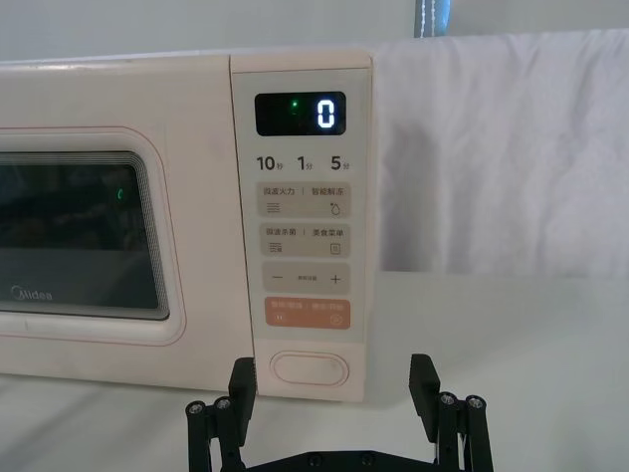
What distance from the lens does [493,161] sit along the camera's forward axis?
1.803 feet

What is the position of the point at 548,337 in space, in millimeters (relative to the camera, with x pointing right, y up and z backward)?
(233, -100, -386)

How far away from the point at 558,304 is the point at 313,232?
35.3 cm

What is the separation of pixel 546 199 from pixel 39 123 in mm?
593

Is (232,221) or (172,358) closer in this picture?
(232,221)

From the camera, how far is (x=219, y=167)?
24.2 centimetres

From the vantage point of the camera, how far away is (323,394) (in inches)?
11.41

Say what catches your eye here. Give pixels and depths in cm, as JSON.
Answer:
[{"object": "button", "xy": [309, 367], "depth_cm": 28.3}, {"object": "orange key", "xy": [307, 313], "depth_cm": 26.7}]

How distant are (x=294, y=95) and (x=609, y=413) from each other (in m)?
0.326

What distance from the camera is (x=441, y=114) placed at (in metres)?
0.539

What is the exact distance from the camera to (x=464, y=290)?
48.3 centimetres

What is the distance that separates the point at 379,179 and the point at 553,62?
26.5 cm

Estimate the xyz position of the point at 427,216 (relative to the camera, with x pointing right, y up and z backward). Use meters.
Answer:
(0.170, 0.029, -0.592)

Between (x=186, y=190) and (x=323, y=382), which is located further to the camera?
(x=323, y=382)

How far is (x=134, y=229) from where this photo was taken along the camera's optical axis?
0.889ft

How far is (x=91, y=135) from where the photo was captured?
0.246m

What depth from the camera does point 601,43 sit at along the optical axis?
18.92 inches

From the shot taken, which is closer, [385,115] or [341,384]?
[341,384]
